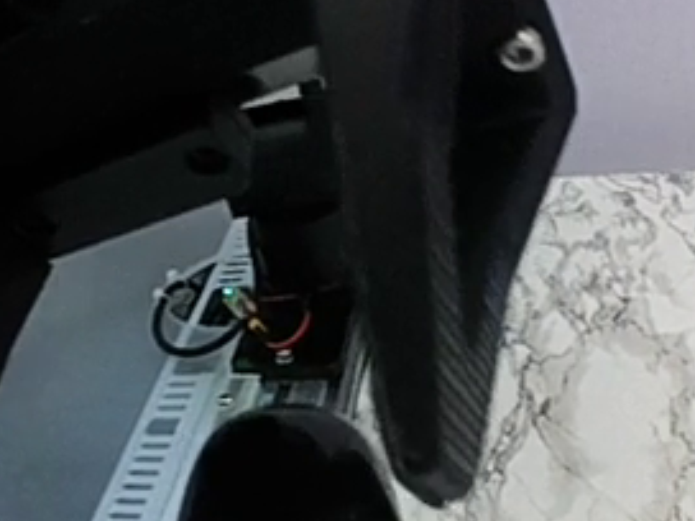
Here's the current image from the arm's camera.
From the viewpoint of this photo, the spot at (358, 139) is 8.3 cm away.
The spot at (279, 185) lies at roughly 52.6 cm from the camera.
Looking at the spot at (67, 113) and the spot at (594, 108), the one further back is the spot at (594, 108).
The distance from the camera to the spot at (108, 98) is 14.7 cm.
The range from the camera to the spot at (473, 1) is 11.6 cm.
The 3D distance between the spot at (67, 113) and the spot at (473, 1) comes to 7.5 cm.
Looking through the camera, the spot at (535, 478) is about 42.6 cm away.
